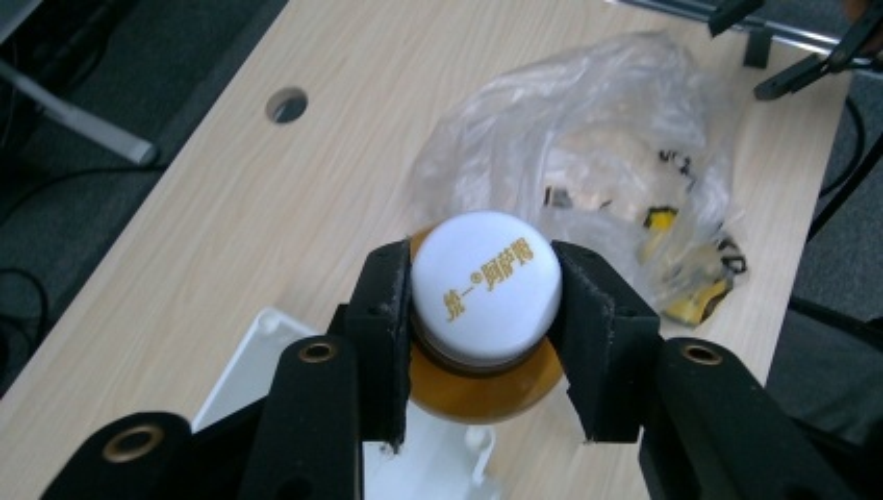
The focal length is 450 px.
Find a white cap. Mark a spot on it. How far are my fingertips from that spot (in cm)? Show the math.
Where the fingertips would meet: at (480, 280), depth ≈ 11.4 cm
White cap: at (486, 269), depth ≈ 9.1 cm
Ahead = object depth − fingertip depth = 9.1 − 11.4 = -2.3 cm
Right of the fingertips ≈ -0.1 cm
Down from the fingertips ≈ -0.4 cm
Total distance = √(ahead² + right² + down²) = √((-2.3)² + (-0.1)² + (-0.4)²) = 2.3 cm
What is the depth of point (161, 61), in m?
1.44
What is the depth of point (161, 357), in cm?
41.9
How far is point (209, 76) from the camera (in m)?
1.40
